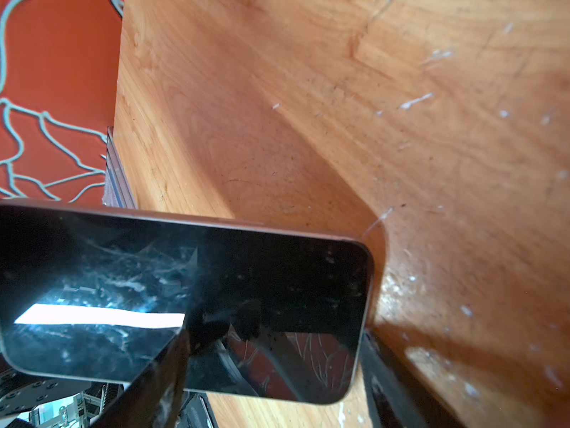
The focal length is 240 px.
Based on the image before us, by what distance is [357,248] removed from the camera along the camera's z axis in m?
0.089

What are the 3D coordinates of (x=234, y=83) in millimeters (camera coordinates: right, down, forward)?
(-31, -75, 144)

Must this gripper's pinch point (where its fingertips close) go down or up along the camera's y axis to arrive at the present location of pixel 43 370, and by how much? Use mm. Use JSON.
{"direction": "down", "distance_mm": 19}

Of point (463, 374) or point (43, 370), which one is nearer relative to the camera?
point (463, 374)

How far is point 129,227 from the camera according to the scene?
8.8 cm

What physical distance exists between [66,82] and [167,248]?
416 millimetres

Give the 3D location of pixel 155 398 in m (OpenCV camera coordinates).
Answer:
(-0.040, 0.053, 0.073)

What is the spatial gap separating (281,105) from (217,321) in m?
0.099

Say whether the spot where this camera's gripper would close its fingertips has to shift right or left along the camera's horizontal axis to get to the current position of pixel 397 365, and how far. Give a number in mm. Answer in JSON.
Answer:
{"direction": "right", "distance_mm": 40}

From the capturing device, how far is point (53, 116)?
13.75 inches

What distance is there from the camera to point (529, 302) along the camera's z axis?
2.65 inches

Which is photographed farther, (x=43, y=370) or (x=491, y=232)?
(x=43, y=370)

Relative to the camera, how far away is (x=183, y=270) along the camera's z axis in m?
0.092

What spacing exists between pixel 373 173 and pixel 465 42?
0.139ft

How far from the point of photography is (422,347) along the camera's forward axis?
0.284ft

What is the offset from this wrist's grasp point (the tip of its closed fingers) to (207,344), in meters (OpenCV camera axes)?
(-0.027, 0.003, 0.005)

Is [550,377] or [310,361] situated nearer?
[550,377]

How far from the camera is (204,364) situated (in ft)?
0.338

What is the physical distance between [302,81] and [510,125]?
0.251 feet

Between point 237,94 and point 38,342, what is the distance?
151mm

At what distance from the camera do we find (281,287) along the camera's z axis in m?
0.093

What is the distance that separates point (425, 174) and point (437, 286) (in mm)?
35

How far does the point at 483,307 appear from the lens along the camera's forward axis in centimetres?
7.4

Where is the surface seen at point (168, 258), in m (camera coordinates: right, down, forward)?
(-0.045, 0.016, 0.091)

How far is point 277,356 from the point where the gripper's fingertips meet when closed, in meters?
0.009
